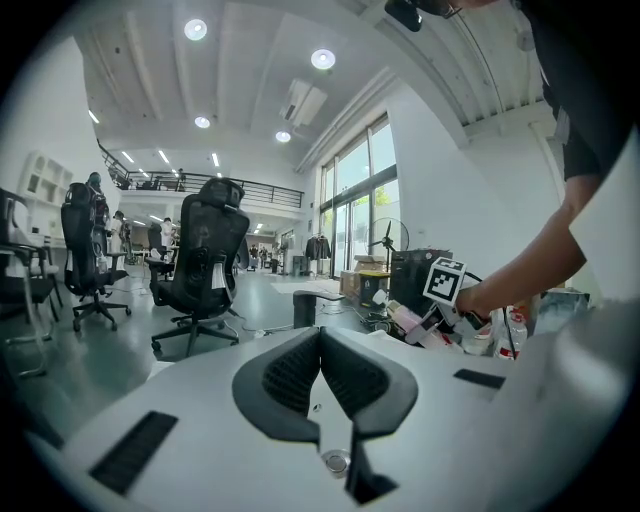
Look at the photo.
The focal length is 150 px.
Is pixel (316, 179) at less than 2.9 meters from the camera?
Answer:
No
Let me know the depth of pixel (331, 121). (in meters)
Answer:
4.602 meters
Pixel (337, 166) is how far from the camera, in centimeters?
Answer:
546.5 centimeters
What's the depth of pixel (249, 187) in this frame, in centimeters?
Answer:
604.6 centimeters
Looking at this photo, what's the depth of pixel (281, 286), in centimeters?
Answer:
380.0 centimeters
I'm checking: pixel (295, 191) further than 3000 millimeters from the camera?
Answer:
Yes
